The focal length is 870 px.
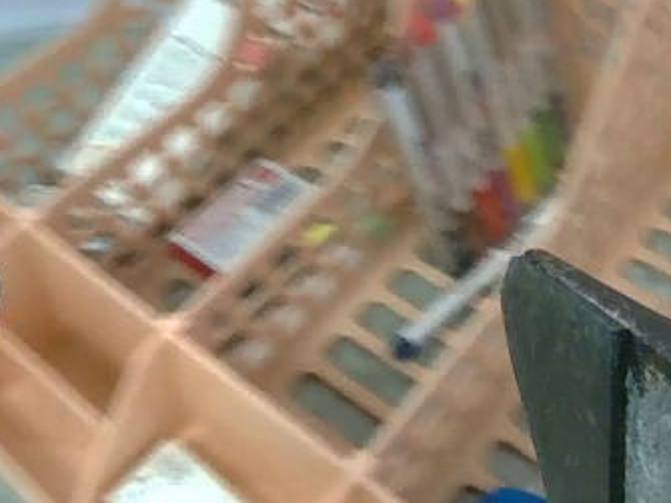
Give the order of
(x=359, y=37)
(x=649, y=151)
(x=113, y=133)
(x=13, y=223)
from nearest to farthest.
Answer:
(x=13, y=223), (x=649, y=151), (x=113, y=133), (x=359, y=37)

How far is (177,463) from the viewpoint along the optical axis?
315mm

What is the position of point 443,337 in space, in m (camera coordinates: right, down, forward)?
(0.047, 0.037, 0.392)

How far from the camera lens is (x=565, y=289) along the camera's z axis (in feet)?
0.397

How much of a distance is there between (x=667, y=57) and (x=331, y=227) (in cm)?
14.7

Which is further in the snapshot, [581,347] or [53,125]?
[53,125]

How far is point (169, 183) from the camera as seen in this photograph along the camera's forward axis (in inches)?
15.56

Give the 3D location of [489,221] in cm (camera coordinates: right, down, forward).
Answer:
(7.0, -1.5, 40.2)

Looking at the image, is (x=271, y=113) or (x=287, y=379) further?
(x=271, y=113)

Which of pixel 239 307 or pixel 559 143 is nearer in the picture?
pixel 239 307

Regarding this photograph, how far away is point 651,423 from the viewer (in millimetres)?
95

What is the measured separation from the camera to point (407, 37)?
319 mm

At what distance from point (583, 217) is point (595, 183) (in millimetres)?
15

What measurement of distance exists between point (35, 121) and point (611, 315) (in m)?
0.359

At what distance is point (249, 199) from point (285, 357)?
86 millimetres

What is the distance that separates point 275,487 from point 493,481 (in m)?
0.094

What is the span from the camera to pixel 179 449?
319mm

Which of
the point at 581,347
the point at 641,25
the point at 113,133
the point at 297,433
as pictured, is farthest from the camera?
the point at 113,133

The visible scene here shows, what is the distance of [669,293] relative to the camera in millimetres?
402

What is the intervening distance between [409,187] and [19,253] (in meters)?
0.159

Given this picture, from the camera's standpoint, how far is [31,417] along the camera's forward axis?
36.1 centimetres

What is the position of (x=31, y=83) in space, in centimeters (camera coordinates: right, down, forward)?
(-14.5, -8.0, 39.8)

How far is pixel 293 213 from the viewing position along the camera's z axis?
328mm
